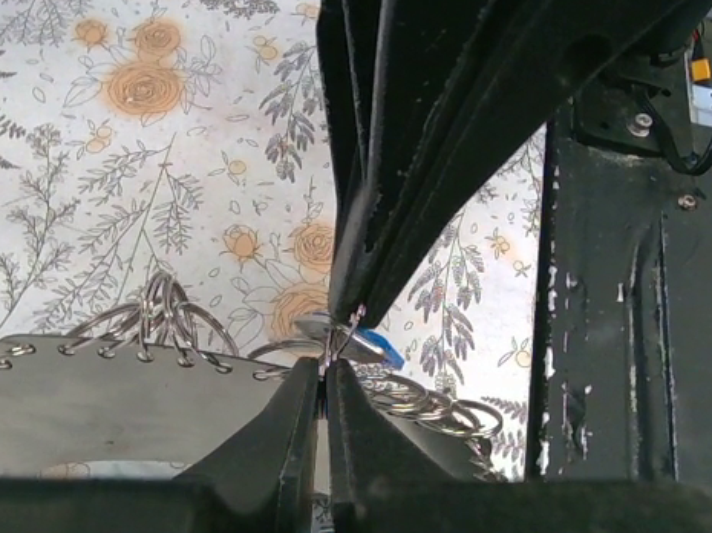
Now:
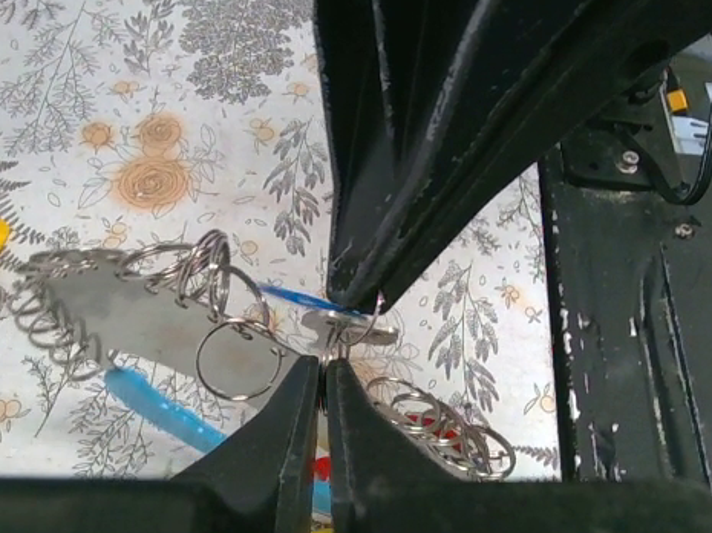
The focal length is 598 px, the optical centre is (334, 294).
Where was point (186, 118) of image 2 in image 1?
[186, 27]
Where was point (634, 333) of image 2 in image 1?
[621, 298]
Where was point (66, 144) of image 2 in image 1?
[58, 39]
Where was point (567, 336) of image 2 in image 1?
[552, 293]
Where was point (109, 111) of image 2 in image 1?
[107, 9]
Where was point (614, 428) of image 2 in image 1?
[587, 390]
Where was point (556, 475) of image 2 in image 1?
[522, 431]
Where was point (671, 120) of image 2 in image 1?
[691, 88]
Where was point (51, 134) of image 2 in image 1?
[42, 26]
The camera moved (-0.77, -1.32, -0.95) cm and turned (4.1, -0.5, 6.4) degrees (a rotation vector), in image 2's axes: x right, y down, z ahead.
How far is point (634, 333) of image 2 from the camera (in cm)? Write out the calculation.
Match in image 1: (621, 298)
Lens distortion: small
With the camera's turn undone = (621, 298) rotated by (-4.1, 0.5, -6.4) degrees = (629, 308)
Parallax in y = 308 - 333 = -25 px
Pixels from centre = 308 - 294 = 14 px
Depth = (focal length × move down - pixels from centre × move ahead) / parallax = (598 × (-1.32) - 14 × (-0.95)) / (-25) = (-789.36 - (-13.3)) / (-25) = -776.06 / (-25) = 31.0 cm
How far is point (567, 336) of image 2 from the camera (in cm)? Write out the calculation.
Match in image 1: (552, 293)
Lens distortion: small
With the camera's turn undone = (552, 293) rotated by (-4.1, 0.5, -6.4) degrees = (559, 311)
Parallax in y = 311 - 336 = -25 px
Pixels from centre = 311 - 294 = 17 px
Depth = (focal length × move down - pixels from centre × move ahead) / parallax = (598 × (-1.32) - 17 × (-0.95)) / (-25) = (-789.36 - (-16.15)) / (-25) = -773.21 / (-25) = 30.9 cm
